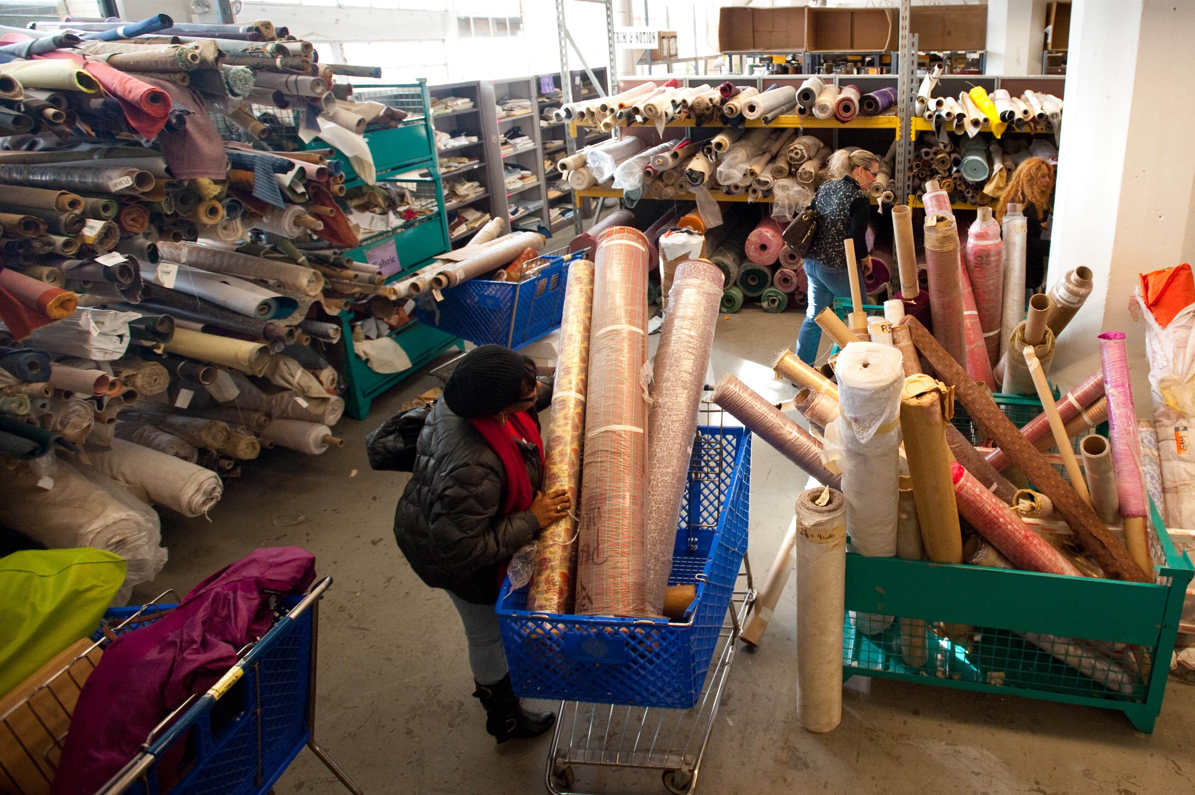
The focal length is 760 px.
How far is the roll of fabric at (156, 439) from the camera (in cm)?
346.3
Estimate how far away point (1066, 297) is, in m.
2.514
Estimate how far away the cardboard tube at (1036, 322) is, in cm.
257.4
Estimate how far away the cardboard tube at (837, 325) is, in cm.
237.1
